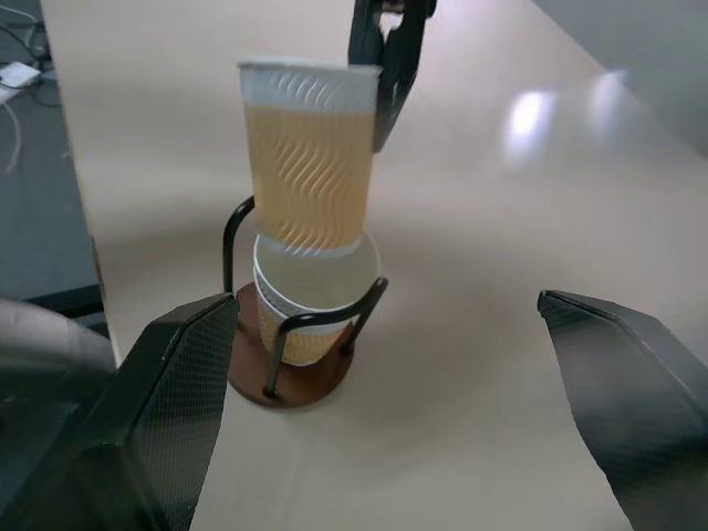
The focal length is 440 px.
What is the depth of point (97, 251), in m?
0.341
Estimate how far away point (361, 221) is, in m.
0.224
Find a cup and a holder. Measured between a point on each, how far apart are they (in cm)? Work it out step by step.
Cup: at (311, 111), depth: about 17.3 cm
Holder: at (308, 384), depth: about 31.3 cm
Offset in the image plane: about 14.7 cm
Depth offset = 31.3 - 17.3 = 14.0 cm
Distance = sqrt(offset in the image plane^2 + depth offset^2) = sqrt(14.7^2 + 14.0^2) = 20.3 cm
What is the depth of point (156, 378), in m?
0.064
